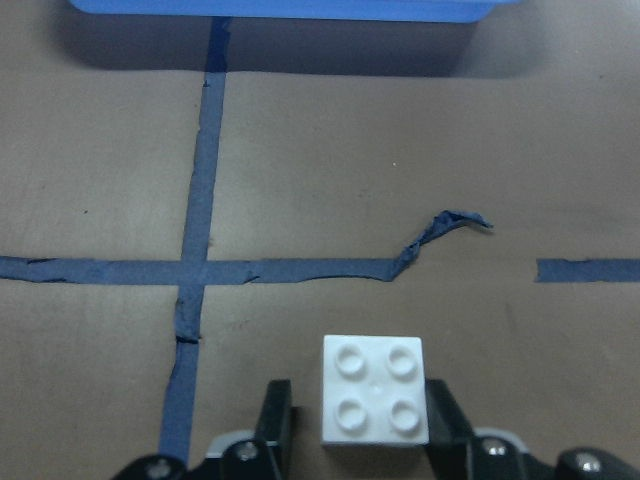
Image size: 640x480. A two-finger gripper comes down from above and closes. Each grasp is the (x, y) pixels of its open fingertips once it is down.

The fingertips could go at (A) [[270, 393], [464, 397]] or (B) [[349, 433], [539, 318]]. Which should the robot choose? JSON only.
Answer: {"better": "A", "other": "finger_hits_object"}

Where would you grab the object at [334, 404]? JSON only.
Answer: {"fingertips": [[289, 393], [445, 396]]}

